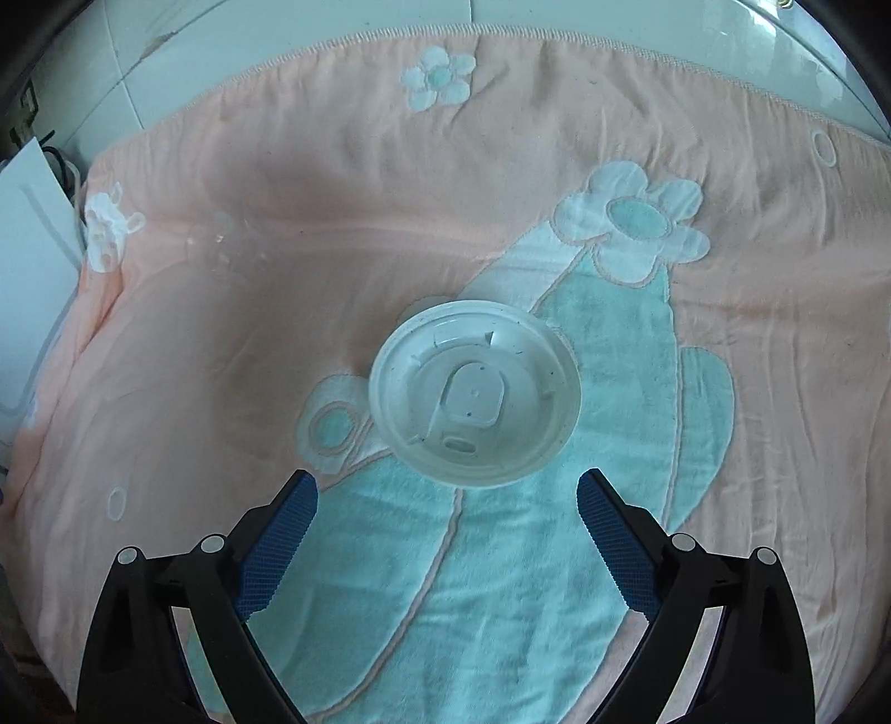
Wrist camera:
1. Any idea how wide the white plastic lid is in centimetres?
9.8 cm
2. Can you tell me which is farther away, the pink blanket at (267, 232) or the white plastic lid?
The pink blanket
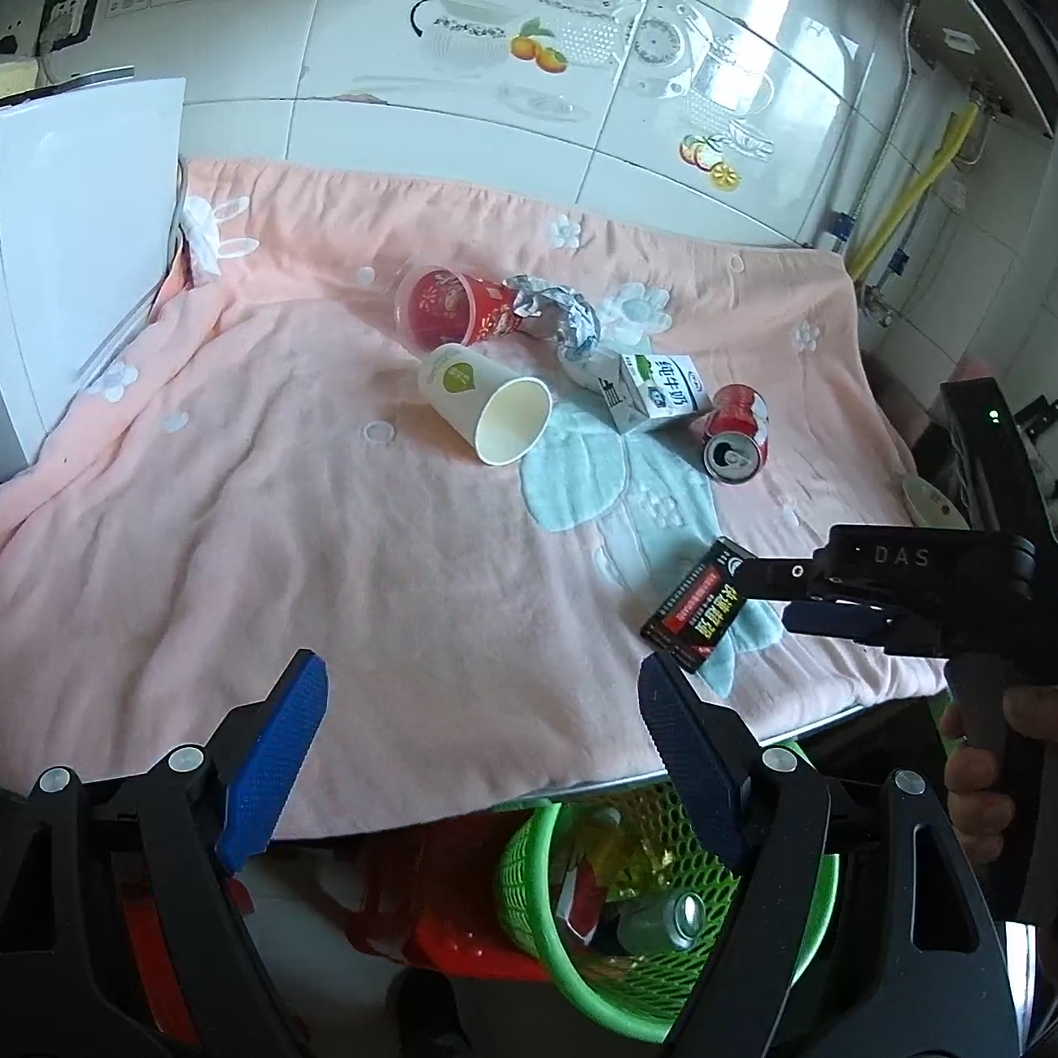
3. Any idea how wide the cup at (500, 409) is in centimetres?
5.5 cm
